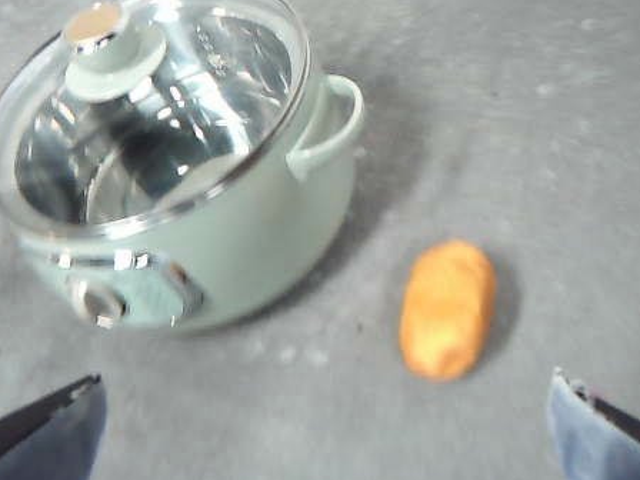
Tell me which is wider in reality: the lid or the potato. the lid
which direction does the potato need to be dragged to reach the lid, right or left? left
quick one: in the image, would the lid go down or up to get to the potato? down
